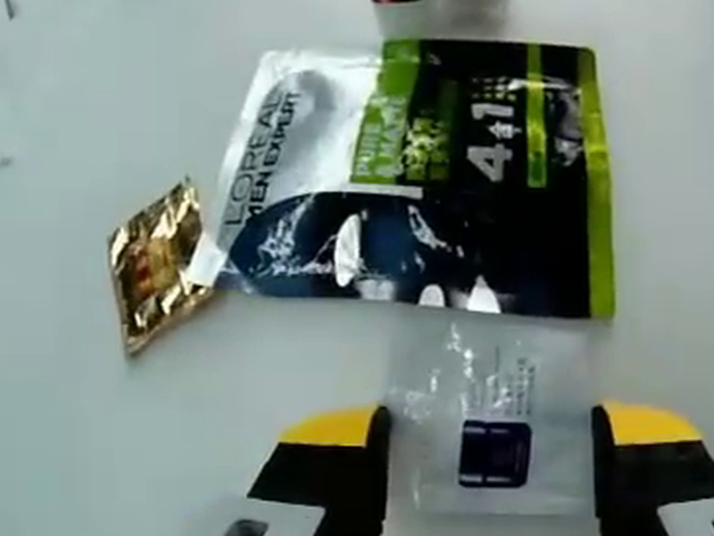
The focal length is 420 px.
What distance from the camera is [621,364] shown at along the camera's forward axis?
0.112m

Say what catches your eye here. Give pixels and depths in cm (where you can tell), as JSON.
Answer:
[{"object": "white round table", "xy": [63, 44]}, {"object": "clear sachet", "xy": [490, 417]}, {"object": "small gold sachet", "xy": [161, 261], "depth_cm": 17.3}]

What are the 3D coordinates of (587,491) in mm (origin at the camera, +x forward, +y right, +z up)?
(104, 68, -75)

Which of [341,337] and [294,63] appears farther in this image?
[294,63]

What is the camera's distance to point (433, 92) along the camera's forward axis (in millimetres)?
154

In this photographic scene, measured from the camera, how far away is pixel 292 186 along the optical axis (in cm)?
16.0

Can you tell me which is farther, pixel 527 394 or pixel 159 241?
pixel 159 241

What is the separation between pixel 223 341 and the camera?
0.155 metres

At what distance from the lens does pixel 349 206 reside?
0.492 feet

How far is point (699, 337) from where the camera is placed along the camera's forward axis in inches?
4.11

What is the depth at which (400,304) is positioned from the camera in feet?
0.454

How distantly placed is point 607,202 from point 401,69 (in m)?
0.101

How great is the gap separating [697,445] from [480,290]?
8.3 centimetres

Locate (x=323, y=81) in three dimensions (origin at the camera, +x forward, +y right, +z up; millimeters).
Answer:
(174, -19, 83)

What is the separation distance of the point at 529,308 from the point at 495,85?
90 mm

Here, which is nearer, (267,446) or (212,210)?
(267,446)

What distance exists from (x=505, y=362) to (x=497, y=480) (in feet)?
0.129

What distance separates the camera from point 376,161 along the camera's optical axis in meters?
0.152
